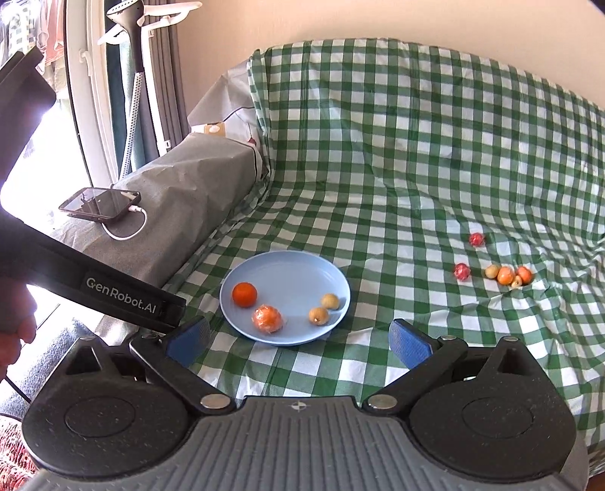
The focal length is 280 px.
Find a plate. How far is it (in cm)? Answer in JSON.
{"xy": [287, 271], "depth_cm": 47.1}
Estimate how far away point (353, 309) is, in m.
0.414
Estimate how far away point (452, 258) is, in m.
0.502
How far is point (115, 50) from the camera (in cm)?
60.5
